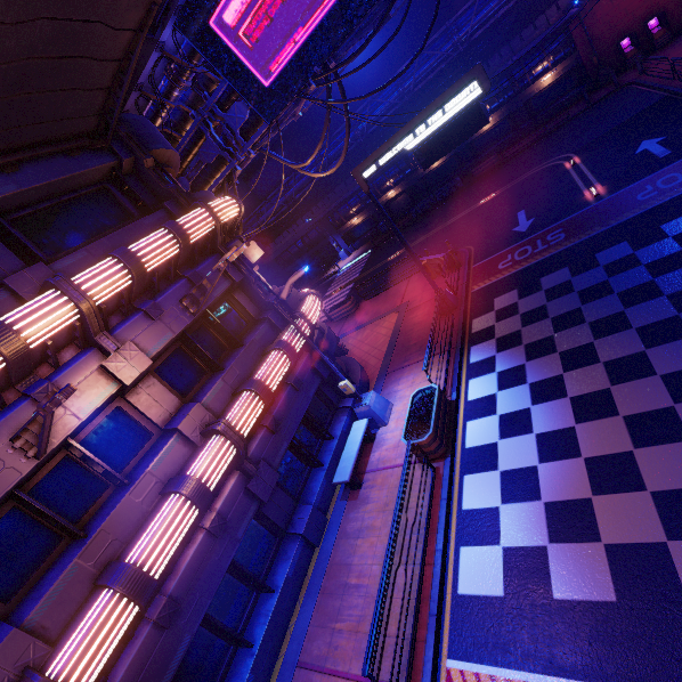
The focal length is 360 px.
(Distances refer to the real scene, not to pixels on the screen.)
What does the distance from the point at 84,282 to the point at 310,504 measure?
8.55m

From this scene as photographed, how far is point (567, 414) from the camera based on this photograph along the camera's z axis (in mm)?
8973

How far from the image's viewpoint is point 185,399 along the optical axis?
32.8ft

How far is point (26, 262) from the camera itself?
8.33m

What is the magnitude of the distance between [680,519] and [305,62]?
16.4 metres

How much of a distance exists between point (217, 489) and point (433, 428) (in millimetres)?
5865

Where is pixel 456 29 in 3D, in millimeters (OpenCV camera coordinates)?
(8841, -23930, 27978)

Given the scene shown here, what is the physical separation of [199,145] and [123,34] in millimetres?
9540

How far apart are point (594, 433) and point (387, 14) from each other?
14.2 meters

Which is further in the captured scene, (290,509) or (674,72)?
(674,72)

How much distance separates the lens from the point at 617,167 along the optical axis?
16818 mm

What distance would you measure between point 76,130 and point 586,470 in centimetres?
1468

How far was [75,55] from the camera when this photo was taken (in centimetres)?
753

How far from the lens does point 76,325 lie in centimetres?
764

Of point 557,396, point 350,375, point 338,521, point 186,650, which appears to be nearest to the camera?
point 186,650

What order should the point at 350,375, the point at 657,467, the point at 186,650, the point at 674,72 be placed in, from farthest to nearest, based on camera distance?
the point at 674,72 → the point at 350,375 → the point at 186,650 → the point at 657,467

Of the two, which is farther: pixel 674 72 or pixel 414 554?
pixel 674 72

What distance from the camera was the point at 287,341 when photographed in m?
11.9

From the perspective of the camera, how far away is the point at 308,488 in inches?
465

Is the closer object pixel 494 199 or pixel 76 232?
pixel 76 232

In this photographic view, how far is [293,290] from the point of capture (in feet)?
49.0

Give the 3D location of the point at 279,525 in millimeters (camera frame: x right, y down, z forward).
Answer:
(-1786, 5346, 10609)

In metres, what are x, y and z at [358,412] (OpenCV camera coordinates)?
(0.62, 2.57, 13.24)
